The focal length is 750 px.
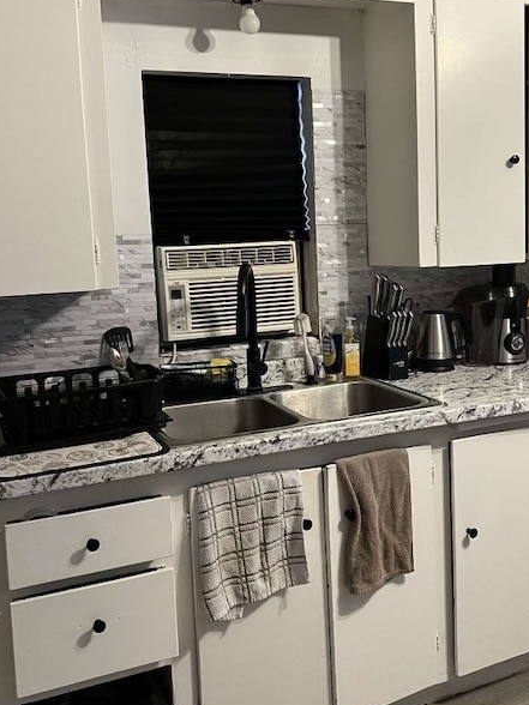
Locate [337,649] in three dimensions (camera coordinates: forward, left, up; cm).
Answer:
(211, -20, -81)

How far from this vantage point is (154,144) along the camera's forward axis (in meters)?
2.46

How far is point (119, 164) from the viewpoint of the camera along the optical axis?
2.38 metres

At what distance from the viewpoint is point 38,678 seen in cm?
180

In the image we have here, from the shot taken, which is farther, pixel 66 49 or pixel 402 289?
pixel 402 289

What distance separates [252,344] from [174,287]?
0.33 meters

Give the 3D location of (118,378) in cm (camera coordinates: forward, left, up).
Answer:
(215, 41, -7)

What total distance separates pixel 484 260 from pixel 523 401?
0.55m

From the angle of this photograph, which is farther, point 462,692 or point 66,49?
point 462,692

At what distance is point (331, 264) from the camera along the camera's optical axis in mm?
2718

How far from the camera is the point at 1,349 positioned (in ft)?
7.52

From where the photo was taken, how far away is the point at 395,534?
2120 mm

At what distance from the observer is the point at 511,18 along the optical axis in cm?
246

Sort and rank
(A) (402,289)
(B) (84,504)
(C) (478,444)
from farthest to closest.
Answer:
(A) (402,289) → (C) (478,444) → (B) (84,504)

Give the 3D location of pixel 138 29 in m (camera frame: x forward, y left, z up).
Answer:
(2.34, 0.40, 1.02)

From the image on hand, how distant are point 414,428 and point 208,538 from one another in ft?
2.11

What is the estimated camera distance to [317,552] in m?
2.06

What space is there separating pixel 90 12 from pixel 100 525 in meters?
1.34

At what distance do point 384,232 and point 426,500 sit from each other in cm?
97

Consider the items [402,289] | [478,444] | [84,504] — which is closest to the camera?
[84,504]

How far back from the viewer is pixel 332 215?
2.70m

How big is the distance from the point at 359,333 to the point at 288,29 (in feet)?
3.60
